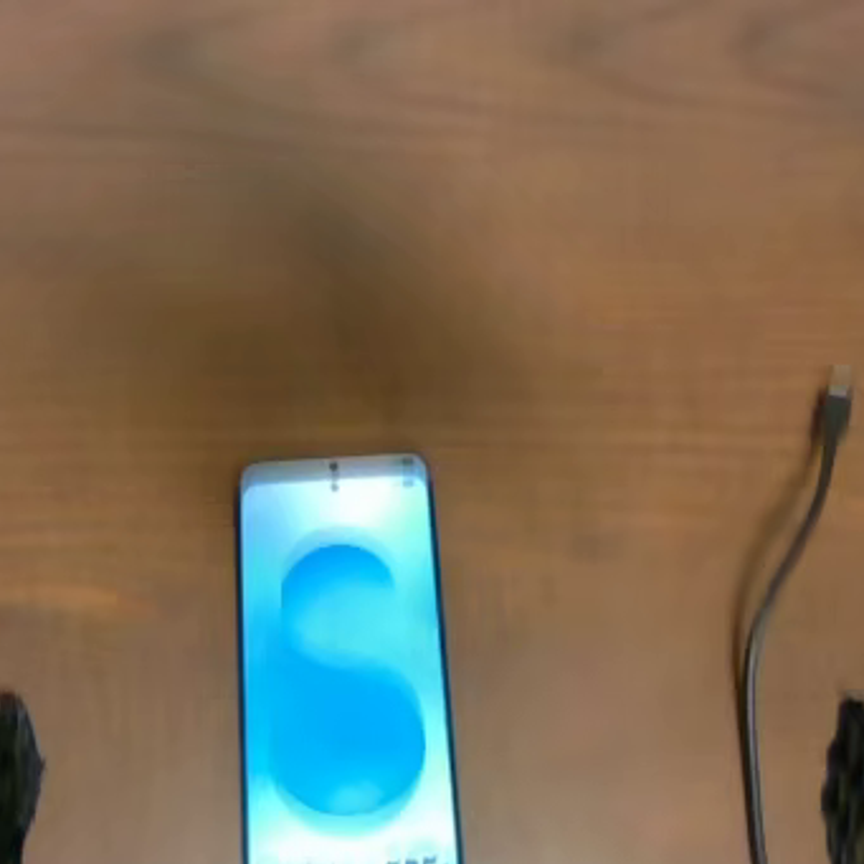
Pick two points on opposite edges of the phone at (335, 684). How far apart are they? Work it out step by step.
True span ≈ 7.3 cm
Opposite edges: (245, 688), (447, 681)
Apparent span = sqrt((447 - 245)^2 + (688 - 681)^2) = 202 px
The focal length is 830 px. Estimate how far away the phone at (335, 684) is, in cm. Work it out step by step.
Distance from the camera = focal length * true span / apparent span = 830 * 7.3 / 202 = 30.0 cm
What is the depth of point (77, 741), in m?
0.292
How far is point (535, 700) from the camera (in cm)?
31.3
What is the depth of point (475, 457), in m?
0.336
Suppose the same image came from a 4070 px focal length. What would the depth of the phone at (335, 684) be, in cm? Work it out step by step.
Distance from the camera = focal length * true span / apparent span = 4070 * 7.3 / 202 = 147.1 cm
